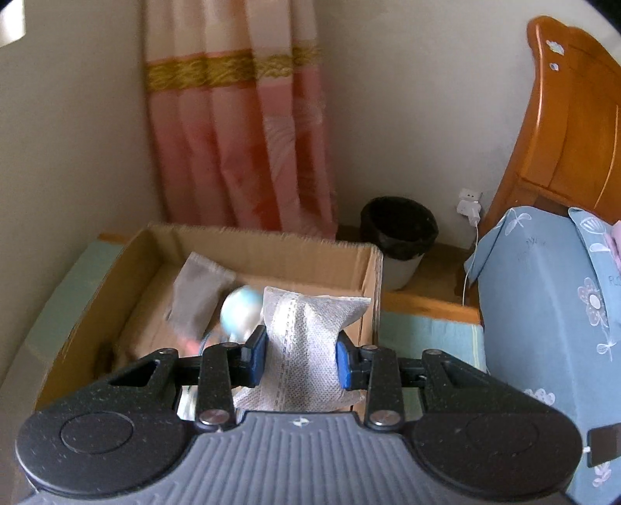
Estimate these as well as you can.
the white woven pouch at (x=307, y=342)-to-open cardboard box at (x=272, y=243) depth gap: 6 in
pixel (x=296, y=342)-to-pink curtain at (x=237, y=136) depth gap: 15 in
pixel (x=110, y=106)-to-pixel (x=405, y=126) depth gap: 16 in
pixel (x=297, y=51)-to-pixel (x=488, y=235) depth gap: 12 in
